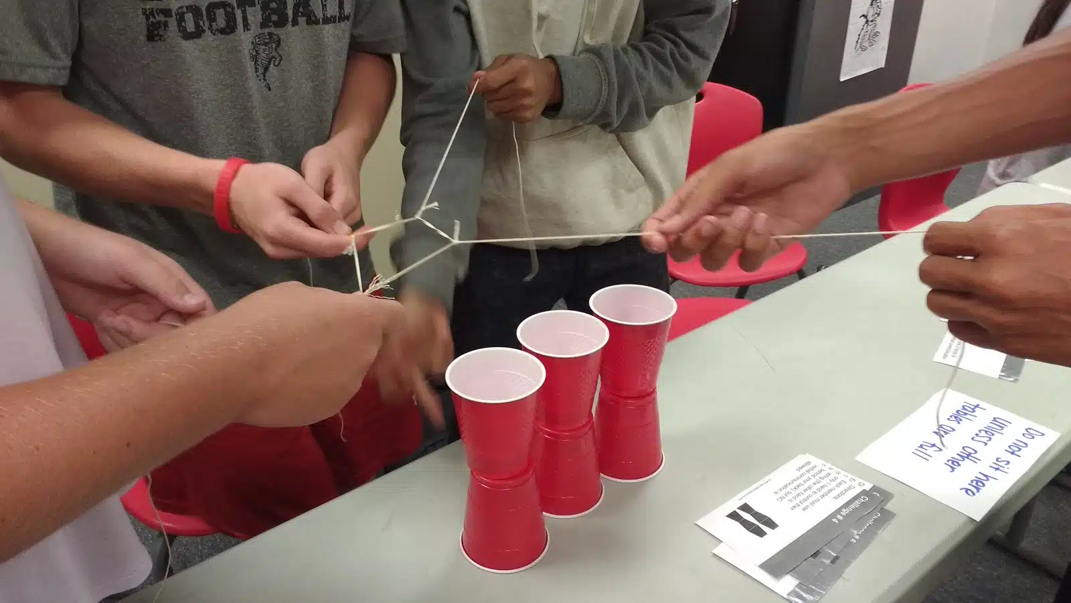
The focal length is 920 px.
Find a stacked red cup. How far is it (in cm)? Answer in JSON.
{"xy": [501, 457], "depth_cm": 80.5}
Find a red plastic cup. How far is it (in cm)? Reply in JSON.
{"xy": [496, 408], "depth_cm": 77.3}
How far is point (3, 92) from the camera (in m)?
0.979
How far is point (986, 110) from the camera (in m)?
1.058
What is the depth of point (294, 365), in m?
0.780
